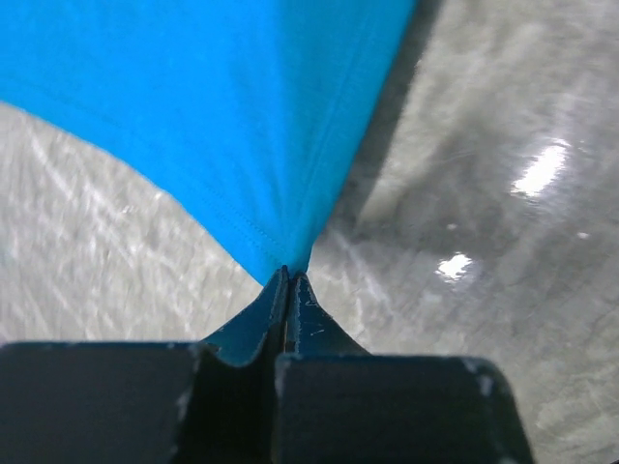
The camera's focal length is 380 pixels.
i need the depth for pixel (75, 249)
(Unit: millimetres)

261 mm, roughly.

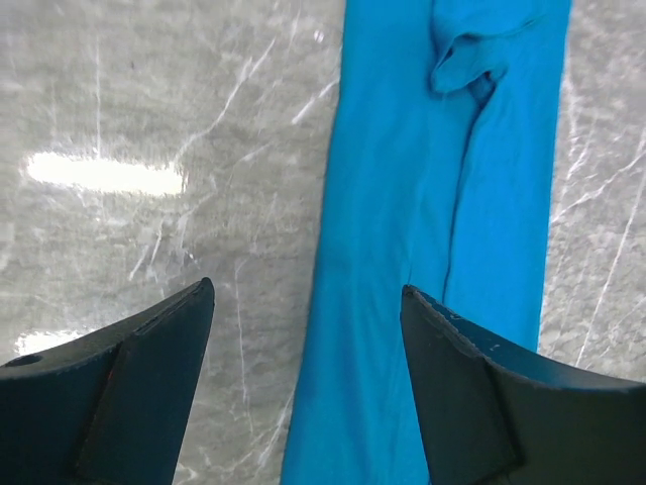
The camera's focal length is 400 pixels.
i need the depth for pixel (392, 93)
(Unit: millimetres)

301 mm, roughly.

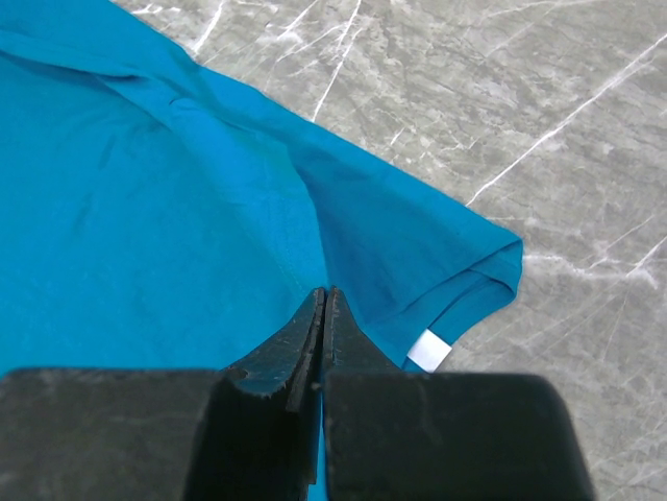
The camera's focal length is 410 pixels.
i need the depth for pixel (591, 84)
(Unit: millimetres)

309 mm, roughly.

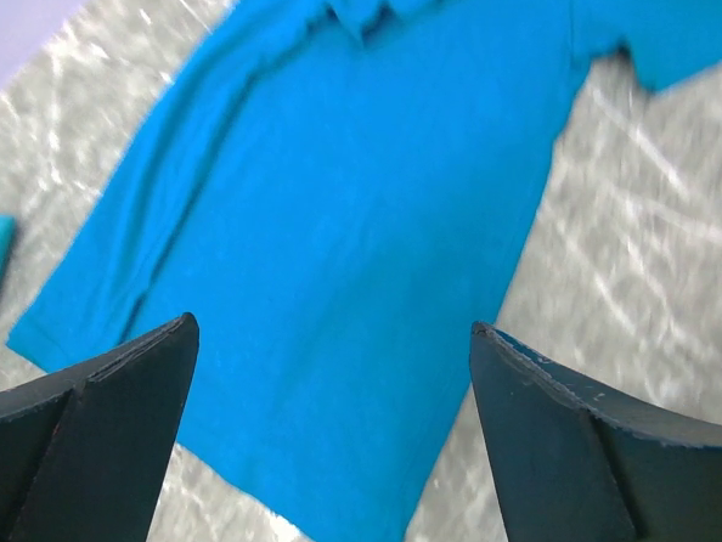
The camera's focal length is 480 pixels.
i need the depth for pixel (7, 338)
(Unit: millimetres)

382 mm, roughly.

